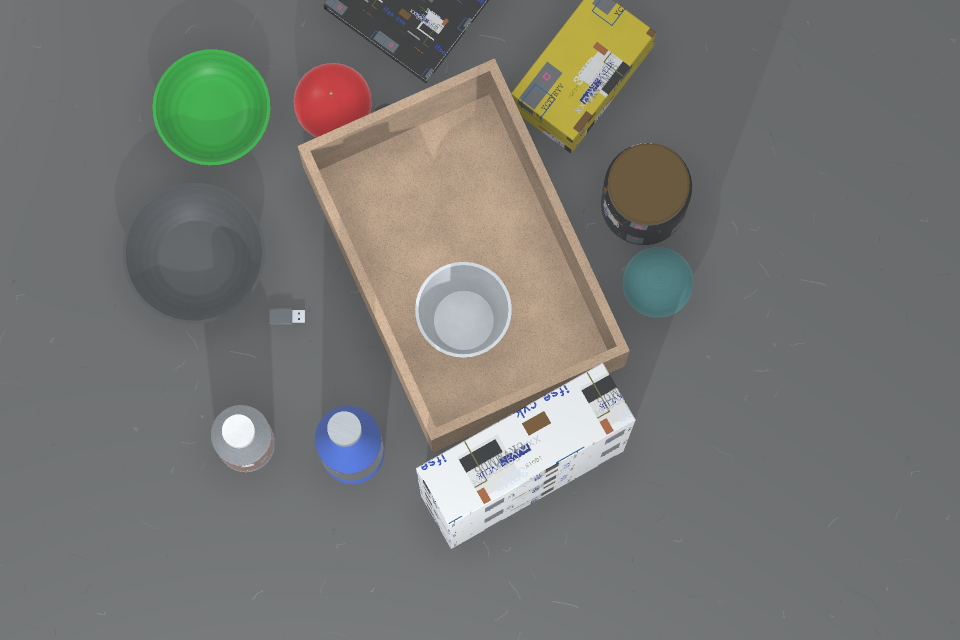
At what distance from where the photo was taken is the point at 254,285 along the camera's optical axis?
3.656 m

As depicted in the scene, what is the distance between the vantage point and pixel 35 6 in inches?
146.72

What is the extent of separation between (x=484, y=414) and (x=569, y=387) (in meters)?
0.190

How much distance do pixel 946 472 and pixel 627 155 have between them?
43.3cm

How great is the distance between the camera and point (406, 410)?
3677 mm

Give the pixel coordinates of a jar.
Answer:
[646, 193]

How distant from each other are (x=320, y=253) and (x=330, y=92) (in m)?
0.162

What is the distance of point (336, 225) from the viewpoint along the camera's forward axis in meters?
3.578

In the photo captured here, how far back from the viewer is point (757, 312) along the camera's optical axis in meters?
3.689

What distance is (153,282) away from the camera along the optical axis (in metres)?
3.680

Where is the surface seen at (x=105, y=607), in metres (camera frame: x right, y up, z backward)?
(-0.352, -0.271, -3.653)

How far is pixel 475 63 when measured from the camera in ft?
12.203

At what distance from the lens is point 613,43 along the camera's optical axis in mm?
3647

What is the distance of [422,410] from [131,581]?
336 millimetres

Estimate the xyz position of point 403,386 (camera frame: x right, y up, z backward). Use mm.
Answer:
(-72, -63, -3653)
